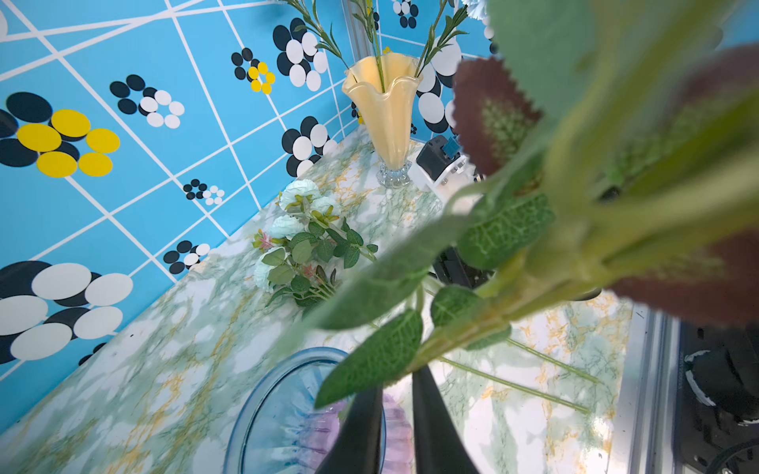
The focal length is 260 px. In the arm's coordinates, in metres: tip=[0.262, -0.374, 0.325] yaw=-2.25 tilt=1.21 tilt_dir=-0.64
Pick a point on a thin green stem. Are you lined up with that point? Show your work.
Thin green stem: pixel (581, 409)
Spot straight below the gripper: (392, 372)
Gap right in the picture ~ 0.199 m
Gap up in the picture ~ 0.035 m (as if seen from straight overhead; perspective puts the point's pixel below the landing spot)
Picture right, in the arm's axes = (cos(yaw), sin(yaw)) = (cos(-2.25), sin(-2.25)) = (-0.628, -0.778)
Picture up, in the arm's axes = (-sin(yaw), cos(yaw)) = (0.778, -0.628)
Move = gap right * picture right + gap up * picture up = 0.199 * (-0.628, -0.778) + 0.035 * (0.778, -0.628) = (-0.098, -0.177) m
New position = tip + move = (0.262, -0.374) + (-0.098, -0.177) = (0.164, -0.551) m
Distance to move = sqrt((-0.098)**2 + (-0.177)**2) = 0.202 m
Lined up (within 0.02 m)? 0.202 >= 0.02, so no
